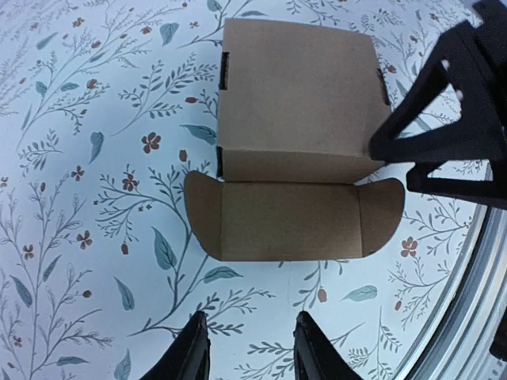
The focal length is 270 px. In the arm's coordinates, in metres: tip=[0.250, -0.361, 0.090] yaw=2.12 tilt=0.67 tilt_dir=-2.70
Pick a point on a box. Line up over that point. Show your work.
Box: at (303, 103)
Where the gripper would land: (240, 289)
Error right in the image: about 0.032 m
Error up in the image: about 0.110 m
Image right, in the arm's axes = (cos(yaw), sin(yaw)) = (cos(2.12), sin(2.12)) = (-0.522, 0.853)
Image up, in the arm's axes = (-sin(yaw), cos(yaw)) = (-0.853, -0.522)
Move = error right * image right + error up * image up = 0.032 * (-0.522, 0.853) + 0.110 * (-0.853, -0.522) = (-0.111, -0.030) m
New position = tip + move = (0.250, -0.361) + (-0.111, -0.030) = (0.139, -0.391) m
Length of the move = sqrt((-0.111)^2 + (-0.030)^2) = 0.115 m
Lined up to begin with (within 0.02 m)? 0.115 >= 0.02, so no
